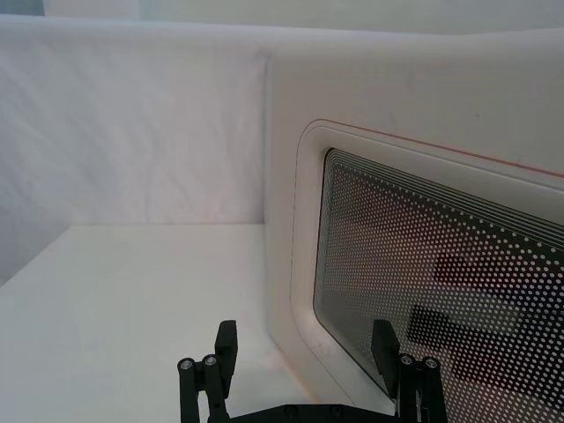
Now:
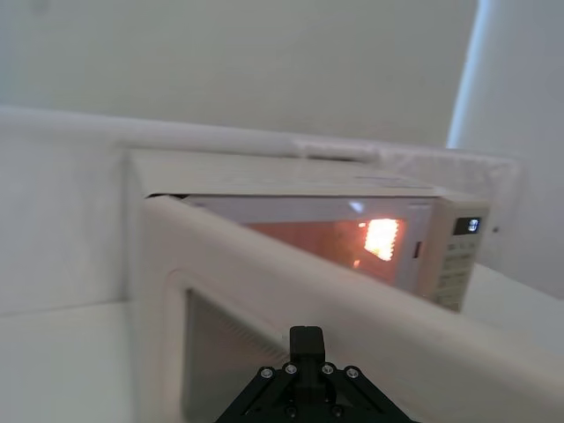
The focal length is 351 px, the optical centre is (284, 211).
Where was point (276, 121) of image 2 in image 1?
[434, 30]
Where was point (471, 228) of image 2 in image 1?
out of view
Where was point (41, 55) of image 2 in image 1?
out of view
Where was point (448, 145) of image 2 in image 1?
out of view
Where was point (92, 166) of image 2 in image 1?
[234, 78]
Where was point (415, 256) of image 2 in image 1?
out of view
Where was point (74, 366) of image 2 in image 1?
[214, 269]
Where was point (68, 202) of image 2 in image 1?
[213, 116]
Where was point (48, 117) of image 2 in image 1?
[196, 28]
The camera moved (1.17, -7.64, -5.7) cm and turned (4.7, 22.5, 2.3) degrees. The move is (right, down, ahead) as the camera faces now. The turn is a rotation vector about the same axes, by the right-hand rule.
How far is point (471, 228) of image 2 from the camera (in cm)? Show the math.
Match in image 1: out of view, so can't triangulate
Depth by eye ≈ 45.6 cm
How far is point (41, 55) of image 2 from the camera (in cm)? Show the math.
Match in image 1: out of view, so can't triangulate
Depth by eye ≈ 49.8 cm
